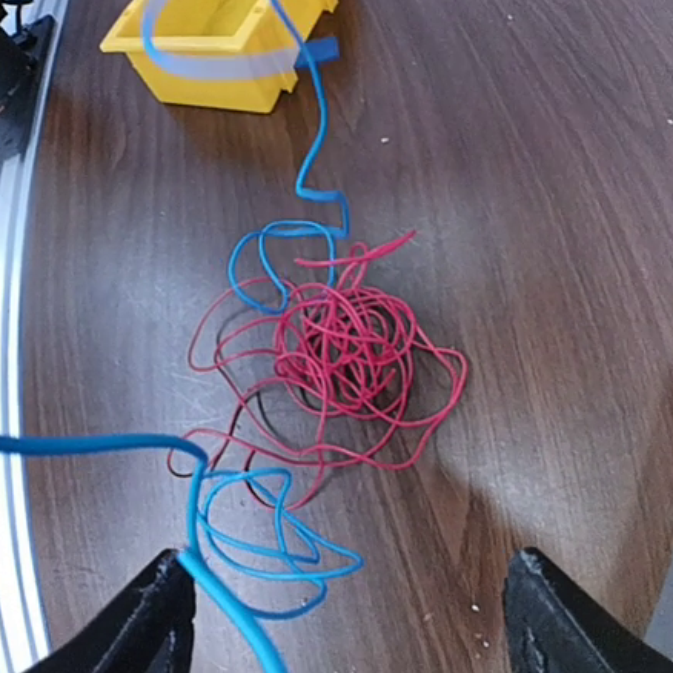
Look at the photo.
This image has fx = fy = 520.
How far past the fingertips, in the pointing direction, is the yellow bin near (218, 16)? Roughly is fine. Say it as you would aloud. -> Thirty-nine centimetres
The yellow bin near (218, 16) is the target. How far do I shift sideways and vertically to align? Roughly is fine. Say it as you would aloud. -> Left eleven centimetres and up fifteen centimetres
